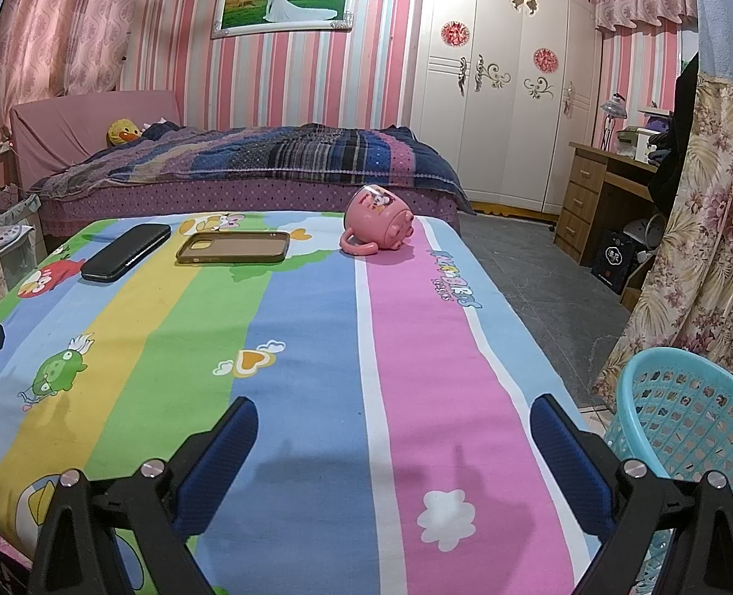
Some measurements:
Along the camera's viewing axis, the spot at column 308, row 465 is 18 centimetres out.
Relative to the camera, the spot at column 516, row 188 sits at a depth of 243 centimetres.
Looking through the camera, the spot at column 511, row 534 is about 14 centimetres away.
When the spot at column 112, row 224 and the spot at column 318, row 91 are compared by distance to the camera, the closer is the spot at column 112, row 224.
